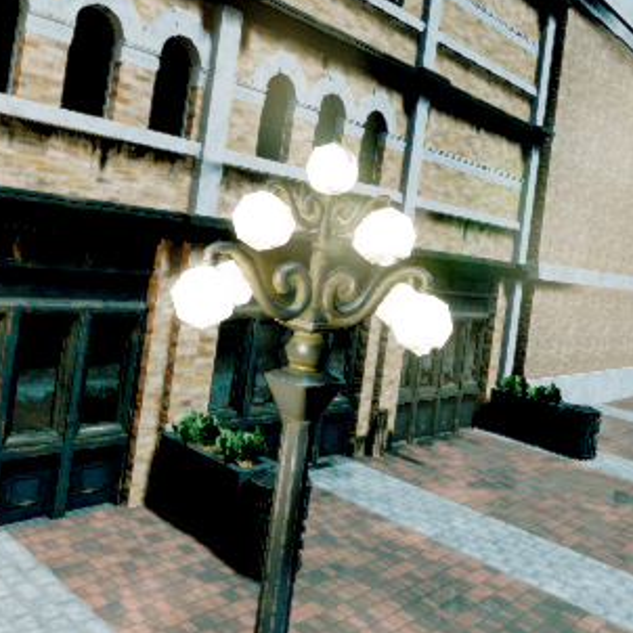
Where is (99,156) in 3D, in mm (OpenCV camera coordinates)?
(-2259, -1725, 7117)

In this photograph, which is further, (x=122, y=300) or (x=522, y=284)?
(x=522, y=284)

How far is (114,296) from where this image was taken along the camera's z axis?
778cm

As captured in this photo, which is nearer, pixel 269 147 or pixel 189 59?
pixel 189 59

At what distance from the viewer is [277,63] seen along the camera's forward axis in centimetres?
848

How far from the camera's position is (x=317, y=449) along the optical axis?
34.5ft

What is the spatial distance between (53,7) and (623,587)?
331 inches

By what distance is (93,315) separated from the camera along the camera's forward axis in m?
7.61

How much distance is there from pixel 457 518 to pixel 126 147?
6.05 meters

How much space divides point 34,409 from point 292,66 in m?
5.14

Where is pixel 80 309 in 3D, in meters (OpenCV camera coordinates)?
(-2.49, -0.13, 7.45)

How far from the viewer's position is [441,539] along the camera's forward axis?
814 cm

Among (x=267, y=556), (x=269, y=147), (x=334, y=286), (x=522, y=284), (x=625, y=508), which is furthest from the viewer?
(x=522, y=284)

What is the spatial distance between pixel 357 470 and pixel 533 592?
3.56 m

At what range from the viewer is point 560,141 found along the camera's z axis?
14.5 metres

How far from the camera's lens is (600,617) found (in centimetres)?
672

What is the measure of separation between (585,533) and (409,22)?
25.6ft

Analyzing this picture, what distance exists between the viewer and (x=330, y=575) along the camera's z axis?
7.08m

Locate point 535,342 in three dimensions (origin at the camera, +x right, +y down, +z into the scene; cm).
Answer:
(498, 53, 1495)

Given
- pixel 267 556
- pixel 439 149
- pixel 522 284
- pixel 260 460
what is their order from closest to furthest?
1. pixel 267 556
2. pixel 260 460
3. pixel 439 149
4. pixel 522 284

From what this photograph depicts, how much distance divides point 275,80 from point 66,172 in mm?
3184

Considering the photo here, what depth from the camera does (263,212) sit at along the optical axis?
2.77 metres

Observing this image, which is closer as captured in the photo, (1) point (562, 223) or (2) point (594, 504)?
(2) point (594, 504)
